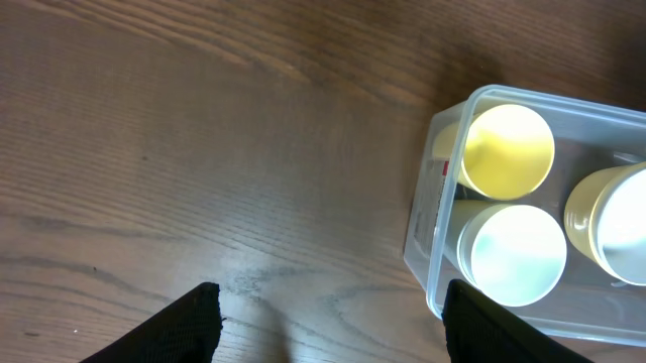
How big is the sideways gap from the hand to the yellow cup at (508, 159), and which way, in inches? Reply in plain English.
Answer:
I need to move sideways to line up with the yellow cup at (508, 159), and the move is 6.6 in right.
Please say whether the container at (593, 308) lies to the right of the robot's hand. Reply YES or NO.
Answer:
YES
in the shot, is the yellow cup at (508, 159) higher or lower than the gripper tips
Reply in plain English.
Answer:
In the shot, the yellow cup at (508, 159) appears higher than the gripper tips.
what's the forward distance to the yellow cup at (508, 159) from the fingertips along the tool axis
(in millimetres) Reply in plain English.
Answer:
Along where the gripper points, the separation between its tips and the yellow cup at (508, 159) is 205 mm.
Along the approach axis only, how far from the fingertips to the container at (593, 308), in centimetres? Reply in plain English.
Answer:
For the fingertips to be even with the container at (593, 308), the arm must advance 20.4 cm.
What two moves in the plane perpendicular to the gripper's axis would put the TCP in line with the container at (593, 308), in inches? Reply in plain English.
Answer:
Aligning the claw with the container at (593, 308) in the gripper's own frame takes 12.2 in right and 8.9 in down.
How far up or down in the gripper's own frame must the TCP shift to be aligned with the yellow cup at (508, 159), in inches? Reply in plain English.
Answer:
The up/down move of the end effector in its own frame that lines it up with the yellow cup at (508, 159) is 1.6 in down.
